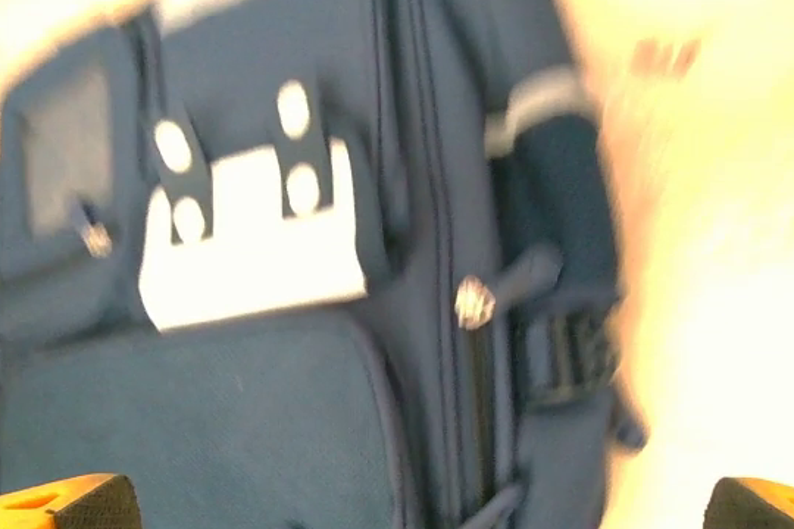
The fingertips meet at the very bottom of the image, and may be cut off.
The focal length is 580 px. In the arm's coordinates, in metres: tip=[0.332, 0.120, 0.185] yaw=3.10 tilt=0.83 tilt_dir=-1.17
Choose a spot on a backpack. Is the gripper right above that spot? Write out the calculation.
Backpack: at (293, 279)
Where the gripper would land: (579, 483)
Gap right in the image ~ -0.089 m
Gap up in the image ~ 0.074 m
Image right, in the arm's axes = (cos(yaw), sin(yaw)) = (cos(3.10), sin(3.10)) = (-0.999, 0.042)
Image up, in the arm's axes = (-sin(yaw), cos(yaw)) = (-0.042, -0.999)
Move = gap right * image right + gap up * image up = -0.089 * (-0.999, 0.042) + 0.074 * (-0.042, -0.999) = (0.086, -0.078) m
Goal = tip + move = (0.332, 0.120) + (0.086, -0.078) = (0.418, 0.042) m
Distance to move = sqrt(0.086**2 + (-0.078)**2) = 0.116 m
Lined up (within 0.02 m)? 0.116 >= 0.02, so no
